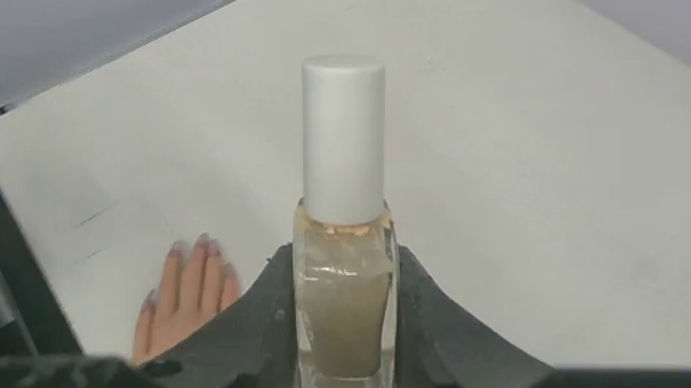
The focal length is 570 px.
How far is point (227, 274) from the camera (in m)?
0.519
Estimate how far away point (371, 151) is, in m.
0.106
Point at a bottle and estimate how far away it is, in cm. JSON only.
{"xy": [343, 226], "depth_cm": 10.8}
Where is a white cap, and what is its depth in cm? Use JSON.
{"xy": [343, 84], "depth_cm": 10.0}
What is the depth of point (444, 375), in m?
0.072
